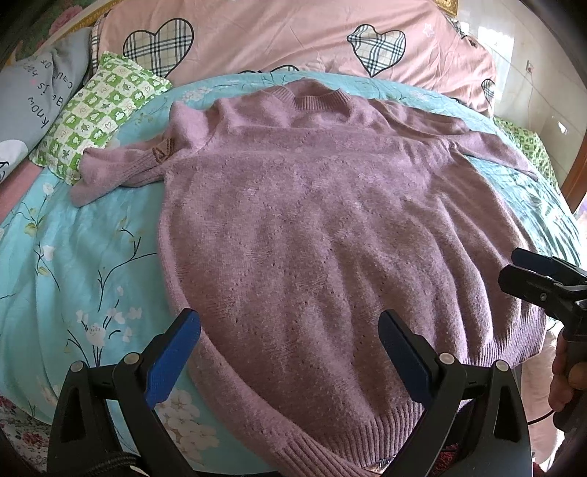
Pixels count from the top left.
Estimate how far from the lens the spot at 229,349 is. Give it in m. 0.134 m
Depth reading at the spot at 130,85 in m? 0.336 m
Which is nearest the camera out of the spot at 353,219 and the spot at 207,427? the spot at 207,427
